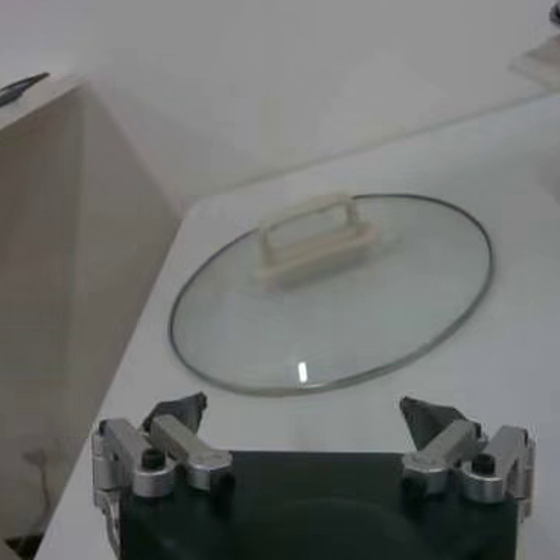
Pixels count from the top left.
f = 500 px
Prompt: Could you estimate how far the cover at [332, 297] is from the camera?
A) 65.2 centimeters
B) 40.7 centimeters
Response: B) 40.7 centimeters

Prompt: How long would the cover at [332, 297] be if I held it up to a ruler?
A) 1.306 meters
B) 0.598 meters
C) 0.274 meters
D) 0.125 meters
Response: C) 0.274 meters

